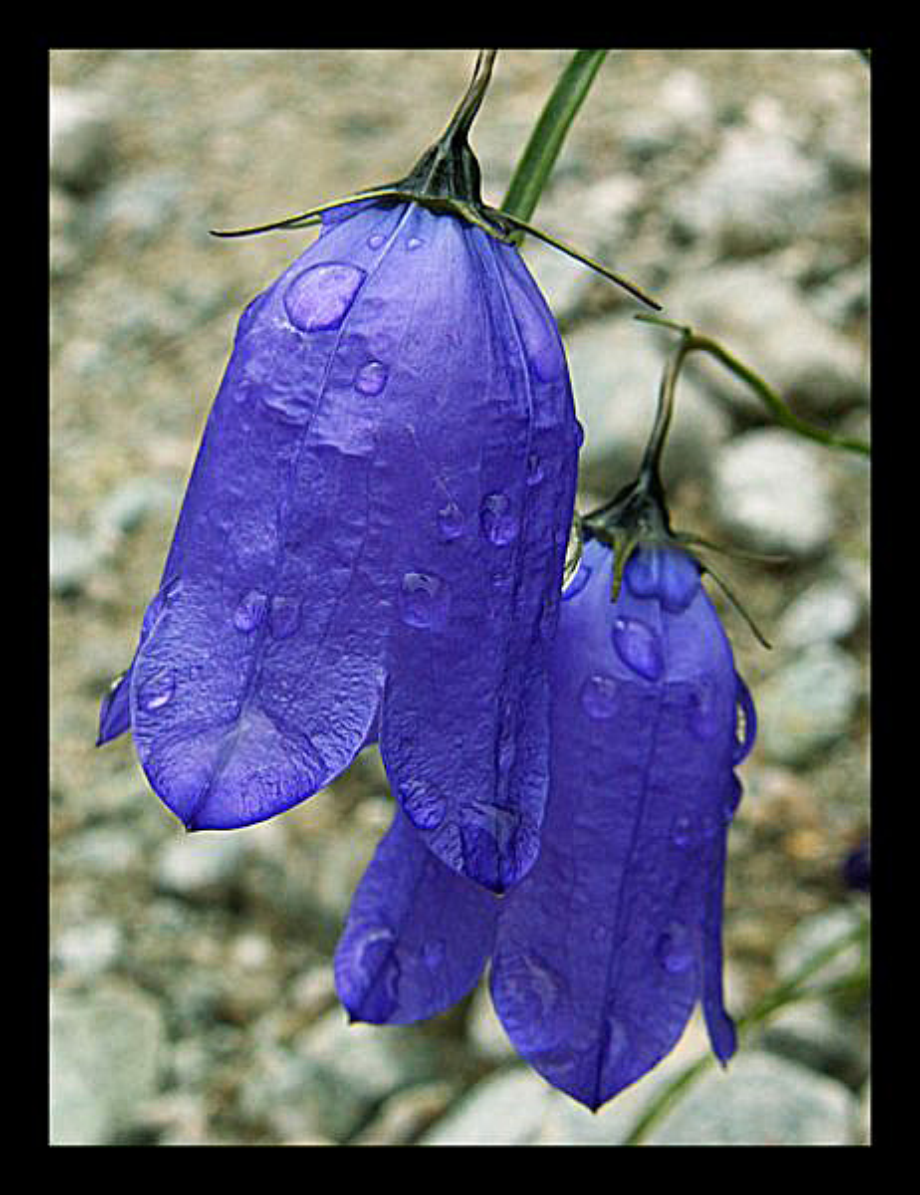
Tell me the actual length of the purple flower petal near column 476, row 550.
=> Roughly 2.0 centimeters
How much distance separates the camera from the bell-shaped flower near column 375, row 538?
=> Roughly 7.0 centimeters
I'd like the distance from the camera to the purple flower petal near column 476, row 550.
=> Roughly 7.1 centimeters
